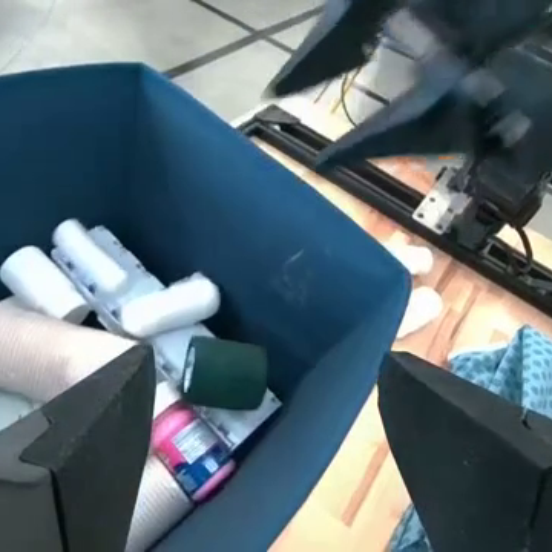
Q: how far are the fingertips from the beige roll at (11, 345), in mm? Just the number. 291
The dark green roll at (226, 373) within 400 mm of the fingers' ends? (Y/N) Y
